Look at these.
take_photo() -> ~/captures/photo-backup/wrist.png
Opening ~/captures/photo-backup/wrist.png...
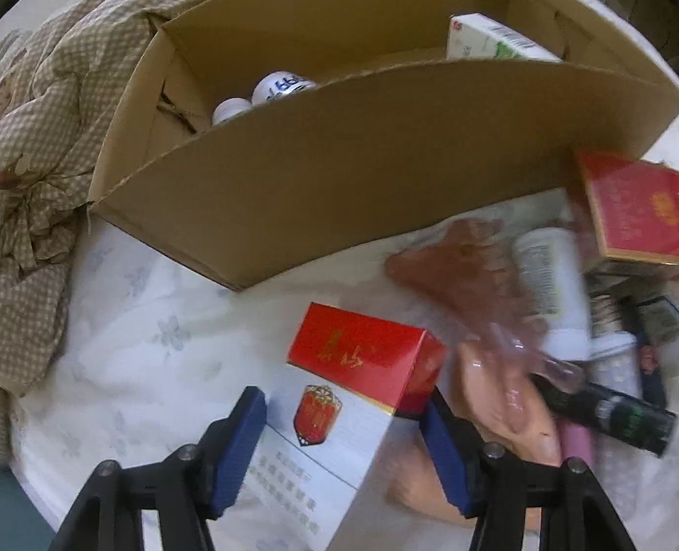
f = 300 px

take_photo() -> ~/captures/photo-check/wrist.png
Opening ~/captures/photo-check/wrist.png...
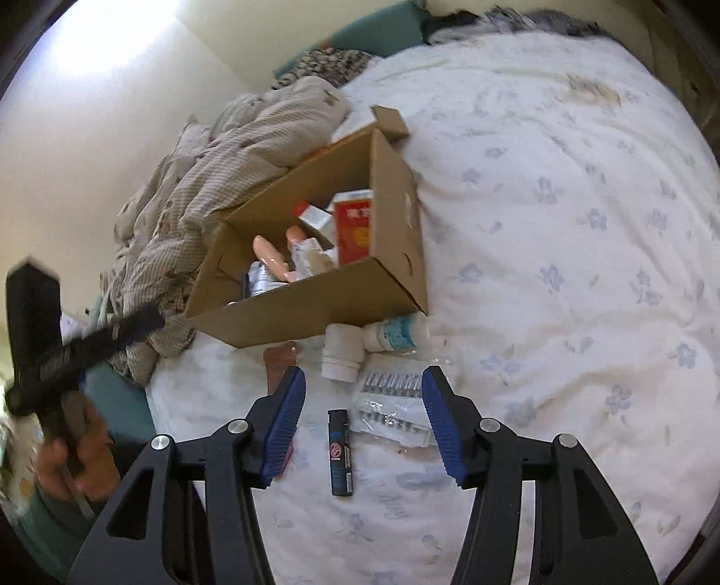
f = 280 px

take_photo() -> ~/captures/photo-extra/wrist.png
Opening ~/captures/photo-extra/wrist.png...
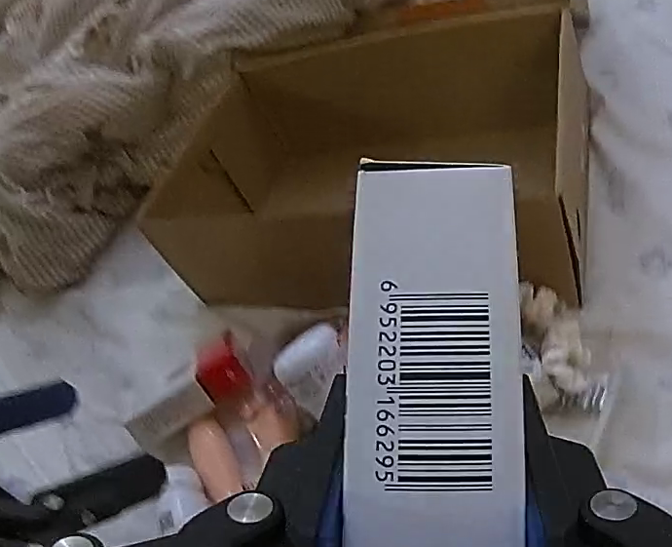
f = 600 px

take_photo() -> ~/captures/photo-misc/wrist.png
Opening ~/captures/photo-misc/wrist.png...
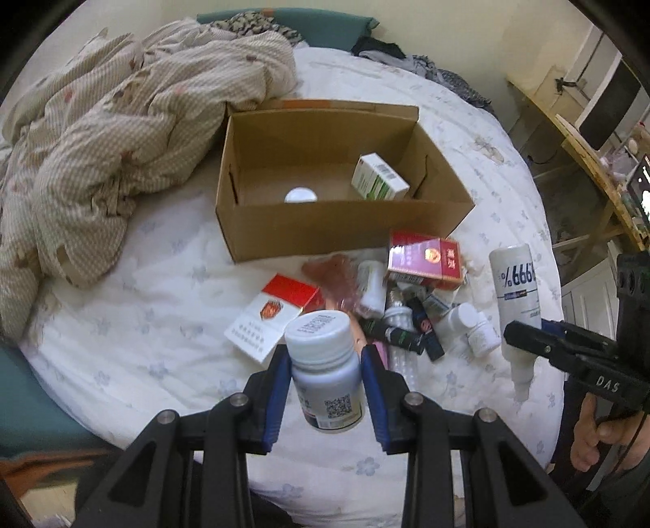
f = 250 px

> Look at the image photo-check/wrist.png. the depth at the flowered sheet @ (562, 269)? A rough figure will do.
approximately 7 in
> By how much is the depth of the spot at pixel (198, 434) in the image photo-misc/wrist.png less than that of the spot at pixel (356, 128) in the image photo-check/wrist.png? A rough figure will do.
18 in
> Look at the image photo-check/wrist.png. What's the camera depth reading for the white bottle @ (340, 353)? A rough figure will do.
approximately 9 in
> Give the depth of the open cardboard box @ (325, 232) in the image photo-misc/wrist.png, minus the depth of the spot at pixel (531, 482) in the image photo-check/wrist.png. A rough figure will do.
5 in
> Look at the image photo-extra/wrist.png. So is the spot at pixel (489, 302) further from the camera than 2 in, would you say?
yep
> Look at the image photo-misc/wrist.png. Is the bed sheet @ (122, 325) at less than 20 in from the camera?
yep
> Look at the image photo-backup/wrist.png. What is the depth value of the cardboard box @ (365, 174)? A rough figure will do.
approximately 4 in
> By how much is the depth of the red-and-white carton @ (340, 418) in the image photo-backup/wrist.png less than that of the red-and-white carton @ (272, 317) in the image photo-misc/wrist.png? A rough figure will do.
5 in
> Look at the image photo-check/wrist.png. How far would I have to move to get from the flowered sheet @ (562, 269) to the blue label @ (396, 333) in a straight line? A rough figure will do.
approximately 6 in
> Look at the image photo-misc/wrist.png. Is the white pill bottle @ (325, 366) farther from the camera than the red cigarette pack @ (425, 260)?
nope
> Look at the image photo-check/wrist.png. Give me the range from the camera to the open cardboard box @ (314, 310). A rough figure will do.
approximately 9 in
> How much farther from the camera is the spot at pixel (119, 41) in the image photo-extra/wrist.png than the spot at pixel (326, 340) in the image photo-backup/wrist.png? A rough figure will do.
17 in
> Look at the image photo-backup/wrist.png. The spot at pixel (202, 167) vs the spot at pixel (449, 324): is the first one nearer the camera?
yep
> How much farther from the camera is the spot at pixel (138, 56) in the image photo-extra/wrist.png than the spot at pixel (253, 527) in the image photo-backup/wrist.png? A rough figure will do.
16 in
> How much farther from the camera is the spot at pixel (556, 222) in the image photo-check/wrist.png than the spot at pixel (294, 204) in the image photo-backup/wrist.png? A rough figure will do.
4 in
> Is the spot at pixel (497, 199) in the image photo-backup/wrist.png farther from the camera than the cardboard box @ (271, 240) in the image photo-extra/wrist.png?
nope
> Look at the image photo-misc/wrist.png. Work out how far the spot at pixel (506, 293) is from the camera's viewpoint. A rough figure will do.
approximately 6 in
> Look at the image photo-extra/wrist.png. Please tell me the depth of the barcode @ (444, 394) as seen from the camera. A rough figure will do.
approximately 4 in
